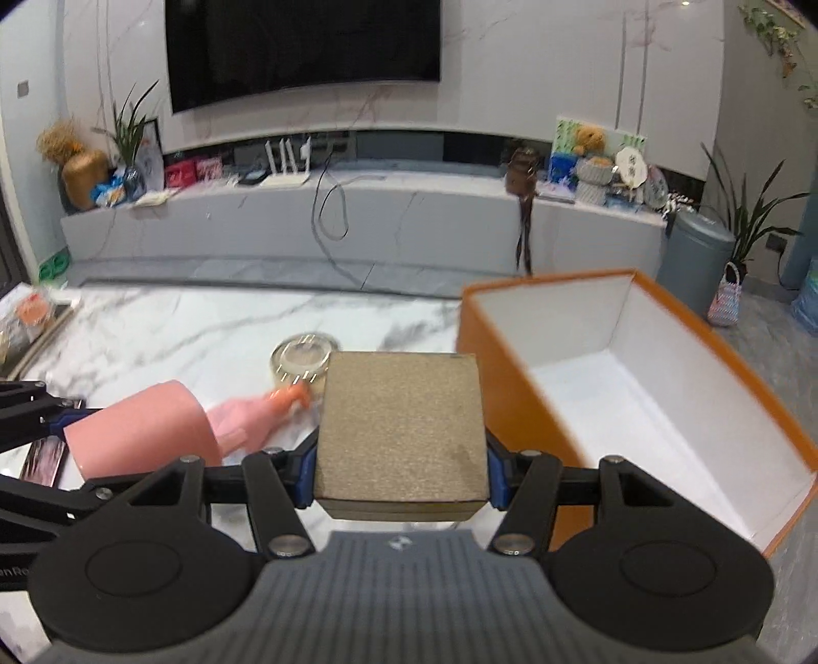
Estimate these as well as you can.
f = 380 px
Query: The gold-brown box — depth? Round it.
Result: roughly 12 cm
Query: need width of the gold-brown box
Round it.
Result: roughly 5 cm
Query: Tell me which of the pink cup and the orange bin sits nearer to the lens.
Result: the pink cup
